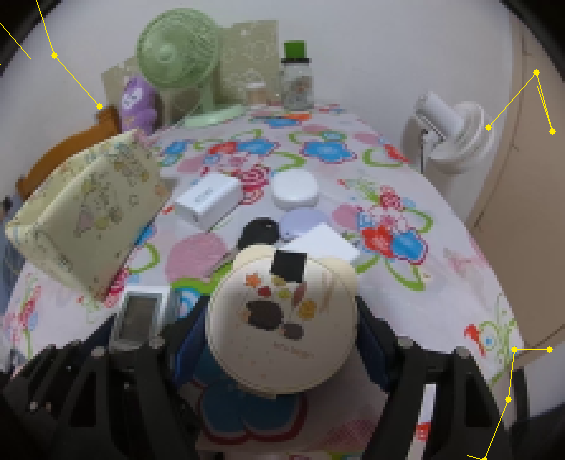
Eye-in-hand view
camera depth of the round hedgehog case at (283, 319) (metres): 0.096
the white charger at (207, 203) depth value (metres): 0.183
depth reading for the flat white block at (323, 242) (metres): 0.142
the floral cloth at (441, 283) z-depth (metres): 0.136
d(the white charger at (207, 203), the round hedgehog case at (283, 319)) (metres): 0.129
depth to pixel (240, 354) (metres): 0.086
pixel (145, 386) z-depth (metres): 0.048
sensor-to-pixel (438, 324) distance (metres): 0.114
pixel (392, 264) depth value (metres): 0.153
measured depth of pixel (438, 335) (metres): 0.110
